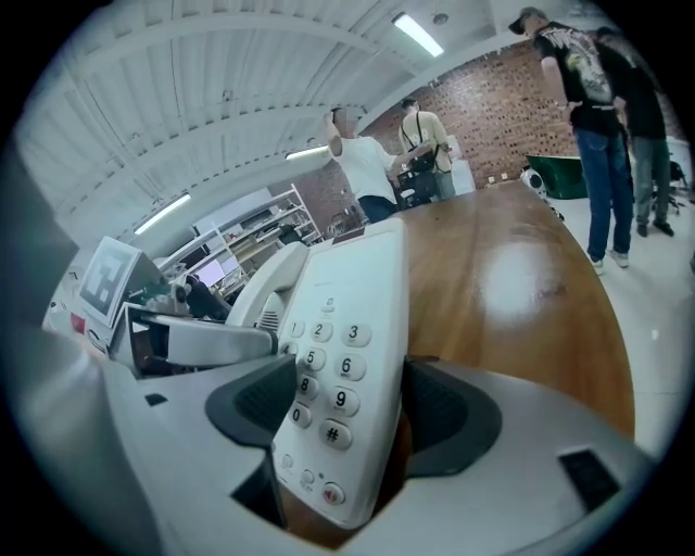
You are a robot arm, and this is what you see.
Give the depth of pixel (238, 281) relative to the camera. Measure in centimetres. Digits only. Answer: 204.7
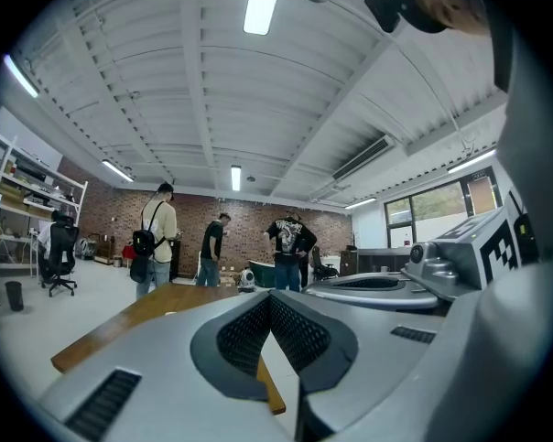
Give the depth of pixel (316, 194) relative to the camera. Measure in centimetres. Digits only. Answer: 367.0
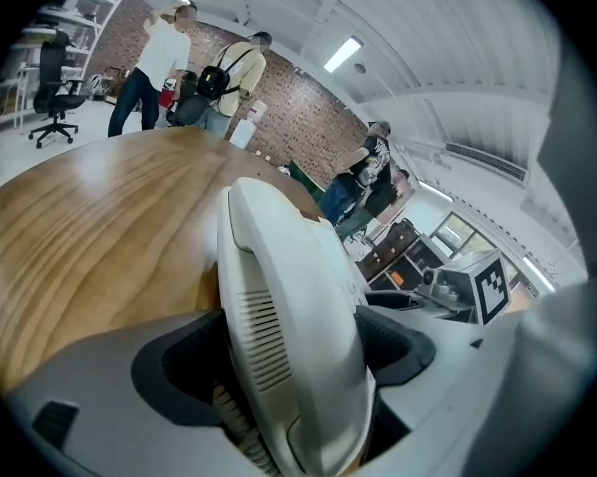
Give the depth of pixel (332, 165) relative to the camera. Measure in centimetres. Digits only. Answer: 311.3
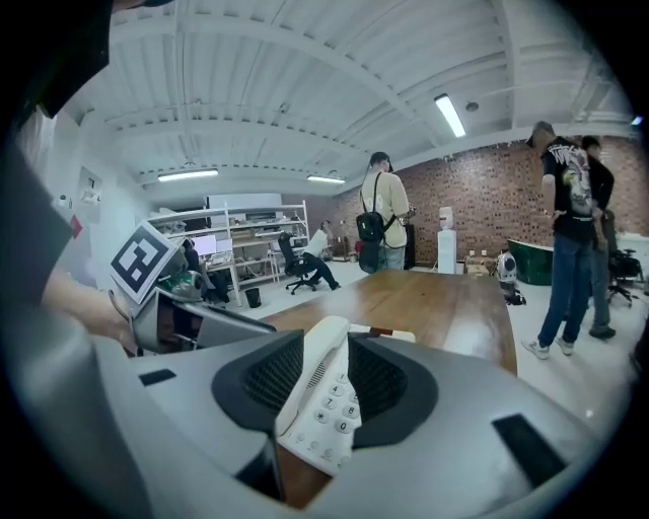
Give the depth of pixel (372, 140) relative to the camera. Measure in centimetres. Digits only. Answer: 252.5
